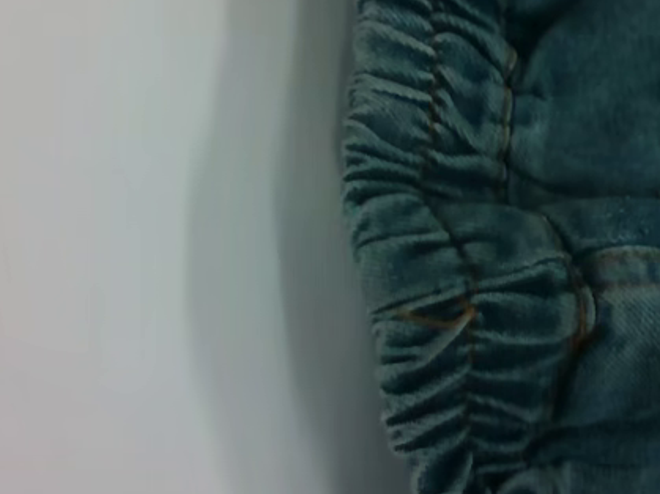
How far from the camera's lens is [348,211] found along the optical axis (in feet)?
0.706

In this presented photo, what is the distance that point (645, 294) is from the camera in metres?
0.221

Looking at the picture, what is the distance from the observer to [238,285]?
0.666 ft

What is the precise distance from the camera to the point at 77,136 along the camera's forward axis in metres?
0.191

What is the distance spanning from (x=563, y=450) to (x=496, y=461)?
1.7cm

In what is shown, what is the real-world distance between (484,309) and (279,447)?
5.4 centimetres

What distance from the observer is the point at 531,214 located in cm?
22.9

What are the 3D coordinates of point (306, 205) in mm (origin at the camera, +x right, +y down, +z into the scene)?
(-5, -9, 214)

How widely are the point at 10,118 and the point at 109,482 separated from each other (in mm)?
71

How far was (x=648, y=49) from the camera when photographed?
0.810ft

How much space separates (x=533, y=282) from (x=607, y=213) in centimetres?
3.2

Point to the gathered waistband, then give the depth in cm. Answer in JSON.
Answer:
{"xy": [441, 228], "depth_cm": 21.9}

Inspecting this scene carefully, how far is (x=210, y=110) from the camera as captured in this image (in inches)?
8.10

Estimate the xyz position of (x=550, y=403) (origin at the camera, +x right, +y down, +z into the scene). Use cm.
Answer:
(5.0, 3.5, 21.7)

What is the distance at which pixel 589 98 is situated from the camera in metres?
0.241
